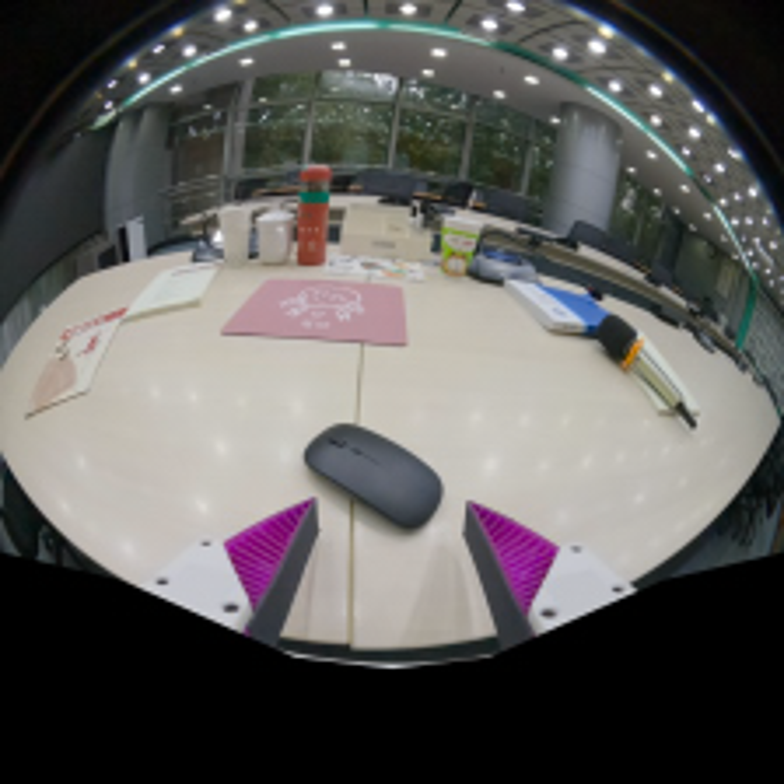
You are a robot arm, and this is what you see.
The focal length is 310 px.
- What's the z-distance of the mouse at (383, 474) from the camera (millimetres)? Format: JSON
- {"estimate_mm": 215}
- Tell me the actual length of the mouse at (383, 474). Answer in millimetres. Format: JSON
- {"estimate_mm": 102}
